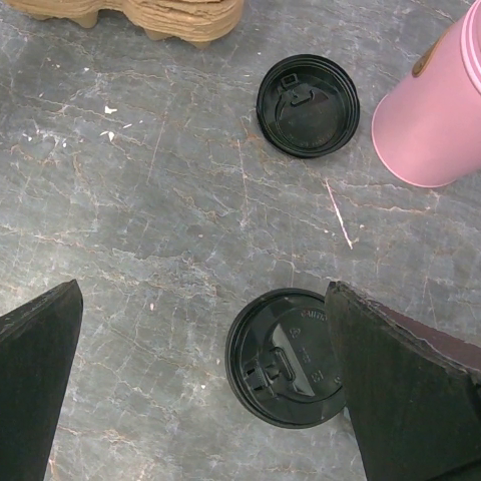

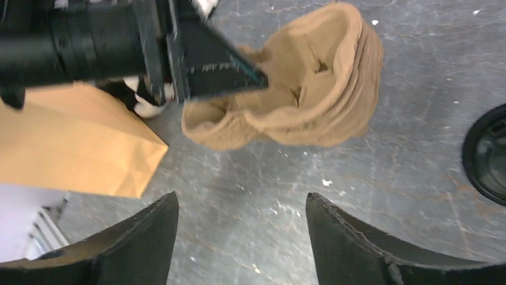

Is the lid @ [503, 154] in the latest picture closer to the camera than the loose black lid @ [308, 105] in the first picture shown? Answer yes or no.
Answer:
yes
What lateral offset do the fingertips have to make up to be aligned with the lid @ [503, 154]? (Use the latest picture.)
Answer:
right by 23 centimetres
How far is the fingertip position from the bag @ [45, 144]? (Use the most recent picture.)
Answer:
approx. 32 centimetres
